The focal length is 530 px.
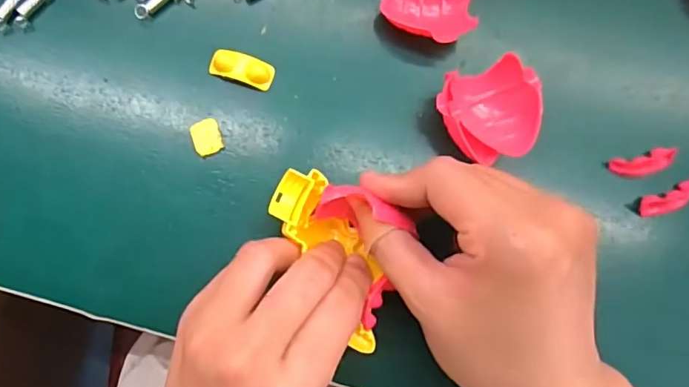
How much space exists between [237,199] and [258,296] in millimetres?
67

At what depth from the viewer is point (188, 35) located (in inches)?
10.46

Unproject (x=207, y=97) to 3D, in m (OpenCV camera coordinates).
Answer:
(-0.071, -0.050, 0.262)

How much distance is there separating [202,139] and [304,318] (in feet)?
0.357

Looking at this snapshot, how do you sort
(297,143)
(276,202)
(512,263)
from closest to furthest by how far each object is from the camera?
(512,263), (276,202), (297,143)

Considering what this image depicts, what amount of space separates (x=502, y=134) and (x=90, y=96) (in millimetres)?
204

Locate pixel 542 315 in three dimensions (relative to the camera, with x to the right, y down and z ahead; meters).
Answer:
(0.063, 0.039, 0.189)

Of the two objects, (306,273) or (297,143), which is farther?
(297,143)

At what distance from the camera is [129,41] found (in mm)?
263

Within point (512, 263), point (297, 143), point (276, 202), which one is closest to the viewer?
point (512, 263)

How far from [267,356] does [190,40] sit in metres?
0.166

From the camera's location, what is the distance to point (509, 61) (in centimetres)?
25.8

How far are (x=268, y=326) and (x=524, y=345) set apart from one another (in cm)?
8.7

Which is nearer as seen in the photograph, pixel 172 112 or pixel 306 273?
pixel 306 273

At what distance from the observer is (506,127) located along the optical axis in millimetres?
260

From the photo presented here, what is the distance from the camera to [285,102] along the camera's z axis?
26.8 cm

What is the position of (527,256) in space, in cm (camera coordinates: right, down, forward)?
(5.7, 2.0, 18.4)

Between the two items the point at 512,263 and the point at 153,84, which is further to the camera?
the point at 153,84

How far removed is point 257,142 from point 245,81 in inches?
1.25

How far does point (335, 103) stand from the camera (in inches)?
10.69

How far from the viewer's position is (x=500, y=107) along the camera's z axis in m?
0.261

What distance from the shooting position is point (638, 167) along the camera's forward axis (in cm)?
28.1

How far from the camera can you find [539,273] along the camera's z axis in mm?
185
